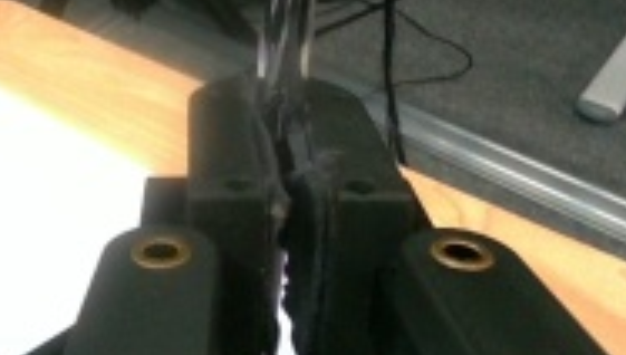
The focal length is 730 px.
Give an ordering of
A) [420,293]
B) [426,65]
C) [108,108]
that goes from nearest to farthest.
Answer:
1. [420,293]
2. [108,108]
3. [426,65]

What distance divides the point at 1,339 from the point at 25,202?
0.088 meters

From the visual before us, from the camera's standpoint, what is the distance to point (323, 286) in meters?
0.081

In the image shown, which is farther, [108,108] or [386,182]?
[108,108]

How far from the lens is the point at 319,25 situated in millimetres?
1574

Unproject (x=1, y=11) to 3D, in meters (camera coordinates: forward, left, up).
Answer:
(0.564, 0.258, 0.137)

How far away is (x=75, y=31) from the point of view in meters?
0.544

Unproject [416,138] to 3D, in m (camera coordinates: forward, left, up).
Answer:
(1.339, -0.179, 0.071)

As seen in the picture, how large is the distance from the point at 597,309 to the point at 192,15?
1.373 meters

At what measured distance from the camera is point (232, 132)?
0.092 m

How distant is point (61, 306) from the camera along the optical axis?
13.85 inches

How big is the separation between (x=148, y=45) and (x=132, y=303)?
1.549 meters

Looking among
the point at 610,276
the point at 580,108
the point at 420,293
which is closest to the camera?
the point at 420,293

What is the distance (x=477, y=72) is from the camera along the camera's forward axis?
1.461 m

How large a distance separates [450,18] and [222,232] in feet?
5.147

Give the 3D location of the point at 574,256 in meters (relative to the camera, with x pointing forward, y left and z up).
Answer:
(0.404, -0.131, -0.039)

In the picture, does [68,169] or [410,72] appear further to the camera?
[410,72]

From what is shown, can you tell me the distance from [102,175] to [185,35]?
1.213 meters

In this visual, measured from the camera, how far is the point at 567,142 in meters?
1.330

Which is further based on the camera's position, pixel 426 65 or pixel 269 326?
pixel 426 65

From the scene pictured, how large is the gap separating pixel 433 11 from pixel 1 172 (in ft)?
4.318

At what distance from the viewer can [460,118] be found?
137.6 cm

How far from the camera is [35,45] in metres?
0.530
